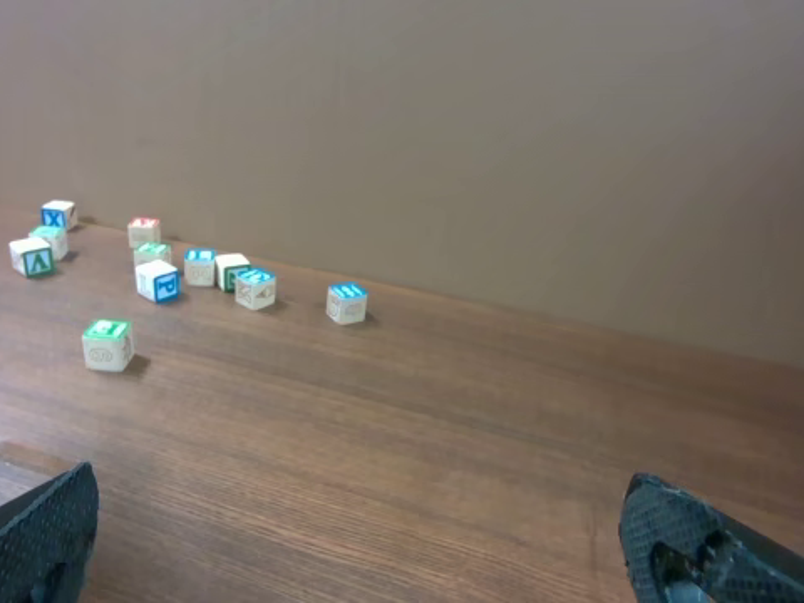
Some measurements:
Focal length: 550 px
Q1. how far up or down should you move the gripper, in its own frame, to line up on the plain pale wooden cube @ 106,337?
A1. Down by 0.132 meters.

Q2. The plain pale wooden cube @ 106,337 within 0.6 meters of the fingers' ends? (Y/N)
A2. Y.

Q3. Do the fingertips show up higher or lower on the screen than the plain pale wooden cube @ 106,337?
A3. Lower.

